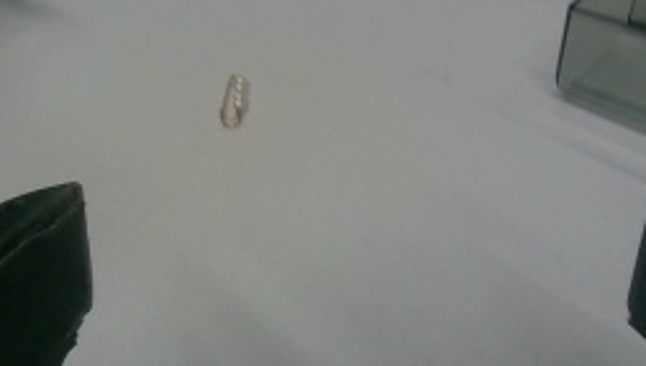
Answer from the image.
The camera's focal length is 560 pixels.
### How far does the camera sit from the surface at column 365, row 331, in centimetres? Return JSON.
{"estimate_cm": 17.5}

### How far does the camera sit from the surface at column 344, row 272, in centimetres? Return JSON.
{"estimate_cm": 19.2}

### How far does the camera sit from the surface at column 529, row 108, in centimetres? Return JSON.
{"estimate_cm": 24.1}

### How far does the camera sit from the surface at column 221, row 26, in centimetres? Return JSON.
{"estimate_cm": 31.7}

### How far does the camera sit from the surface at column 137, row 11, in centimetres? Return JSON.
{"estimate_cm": 34.2}

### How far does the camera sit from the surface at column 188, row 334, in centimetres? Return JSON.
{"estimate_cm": 18.1}

